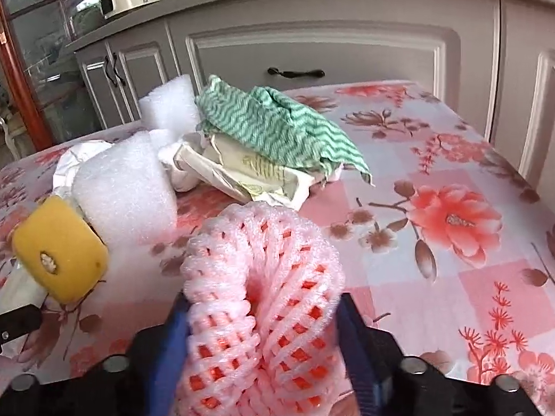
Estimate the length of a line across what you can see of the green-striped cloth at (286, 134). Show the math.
Actual size ≈ 4.2 cm
Opposite edges: (274, 163), (300, 103)
Size in pixels = √((300 − 274)² + (163 − 103)²) = 65 px
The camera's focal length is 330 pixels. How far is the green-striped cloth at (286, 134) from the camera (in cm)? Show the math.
Distance from the camera = focal length × actual size ÷ size in pixels = 330 × 4.2 ÷ 65 = 21.3 cm
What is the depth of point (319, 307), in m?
0.116
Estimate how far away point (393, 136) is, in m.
0.310
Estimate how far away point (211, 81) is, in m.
0.239
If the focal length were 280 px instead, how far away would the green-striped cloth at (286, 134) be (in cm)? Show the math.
Distance from the camera = focal length × actual size ÷ size in pixels = 280 × 4.2 ÷ 65 = 18.1 cm
